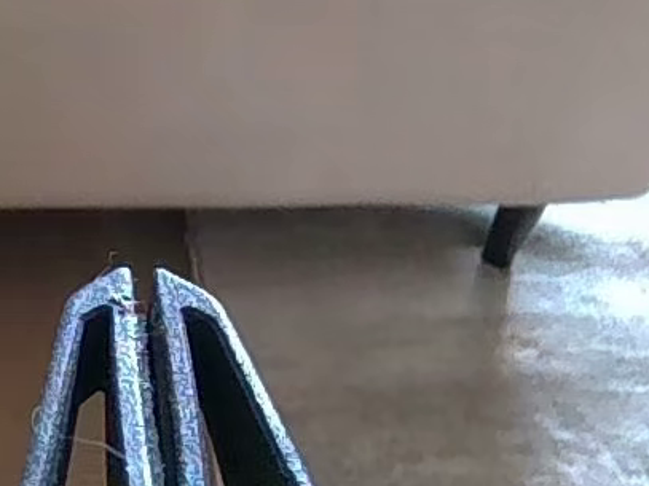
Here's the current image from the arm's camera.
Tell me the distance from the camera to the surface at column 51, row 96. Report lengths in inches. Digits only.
34.7
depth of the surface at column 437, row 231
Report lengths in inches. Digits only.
49.1
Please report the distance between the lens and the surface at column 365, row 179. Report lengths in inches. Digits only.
40.0
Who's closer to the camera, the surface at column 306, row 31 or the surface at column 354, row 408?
surface at column 306, row 31
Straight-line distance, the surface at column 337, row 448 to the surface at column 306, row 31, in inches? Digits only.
14.8
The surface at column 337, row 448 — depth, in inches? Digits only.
39.1
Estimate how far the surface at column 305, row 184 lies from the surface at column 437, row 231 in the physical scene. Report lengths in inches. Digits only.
11.2
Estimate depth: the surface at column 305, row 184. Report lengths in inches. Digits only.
39.5
